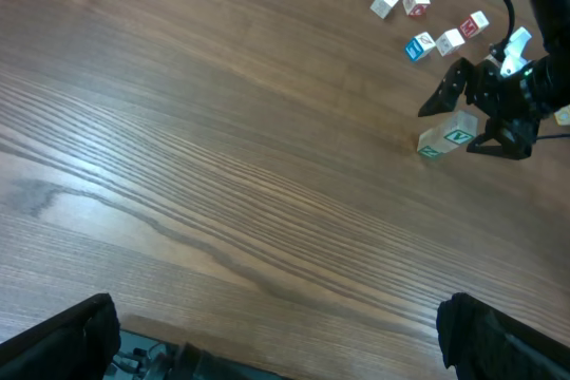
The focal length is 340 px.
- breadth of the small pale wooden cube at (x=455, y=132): 4.0cm
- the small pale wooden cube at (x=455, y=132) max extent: 9.5cm
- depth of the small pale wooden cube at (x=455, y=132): 45.8cm
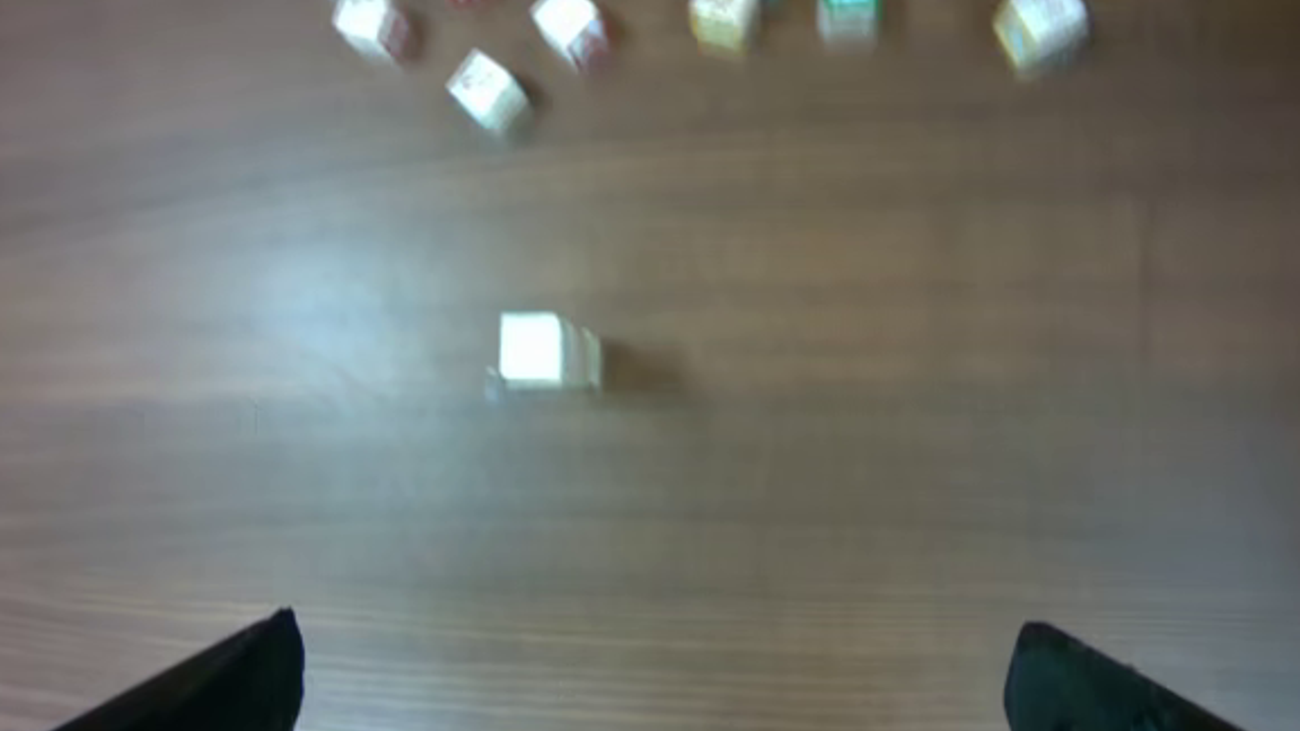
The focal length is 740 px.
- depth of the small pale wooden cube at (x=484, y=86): 44.3cm
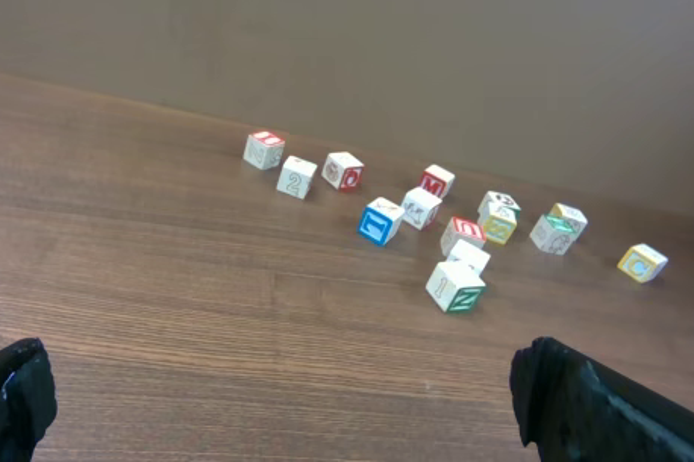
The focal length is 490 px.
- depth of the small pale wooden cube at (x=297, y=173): 49.1cm
